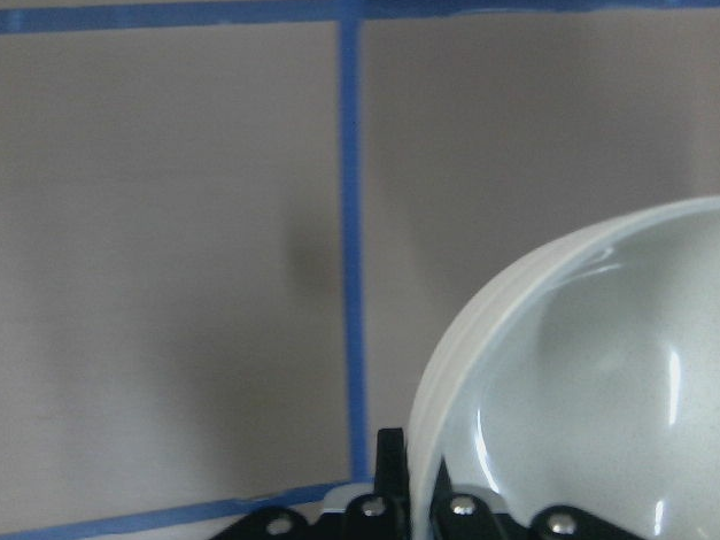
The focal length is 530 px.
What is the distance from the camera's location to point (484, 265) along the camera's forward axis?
0.273 metres

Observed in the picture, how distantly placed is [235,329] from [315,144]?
96 mm

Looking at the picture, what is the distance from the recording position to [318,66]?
0.243 m

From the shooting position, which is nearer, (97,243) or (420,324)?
(97,243)

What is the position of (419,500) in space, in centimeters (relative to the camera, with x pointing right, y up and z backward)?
(1.4, -5.4, -12.4)

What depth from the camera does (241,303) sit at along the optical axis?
256mm

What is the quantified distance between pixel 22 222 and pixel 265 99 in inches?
4.73

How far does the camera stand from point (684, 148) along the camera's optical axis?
11.05 inches

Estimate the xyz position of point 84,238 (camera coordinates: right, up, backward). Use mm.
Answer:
(-124, 14, -240)

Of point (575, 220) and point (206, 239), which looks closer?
point (206, 239)

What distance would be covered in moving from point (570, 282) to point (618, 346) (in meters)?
0.037

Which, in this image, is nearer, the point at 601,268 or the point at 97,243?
the point at 601,268

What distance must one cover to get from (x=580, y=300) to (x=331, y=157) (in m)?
0.128

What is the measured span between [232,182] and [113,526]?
0.181 metres

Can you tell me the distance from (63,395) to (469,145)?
0.746 feet

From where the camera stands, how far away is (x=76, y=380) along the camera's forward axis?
0.250 metres

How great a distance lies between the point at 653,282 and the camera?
0.189 m

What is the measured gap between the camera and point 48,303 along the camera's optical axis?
242 mm

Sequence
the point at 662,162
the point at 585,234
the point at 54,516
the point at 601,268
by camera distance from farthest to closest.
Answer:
1. the point at 662,162
2. the point at 54,516
3. the point at 601,268
4. the point at 585,234

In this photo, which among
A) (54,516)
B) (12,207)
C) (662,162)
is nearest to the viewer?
(12,207)

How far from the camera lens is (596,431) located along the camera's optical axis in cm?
20.8

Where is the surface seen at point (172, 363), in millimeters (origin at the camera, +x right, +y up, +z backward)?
(-90, -45, -256)

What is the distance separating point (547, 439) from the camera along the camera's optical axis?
0.210m
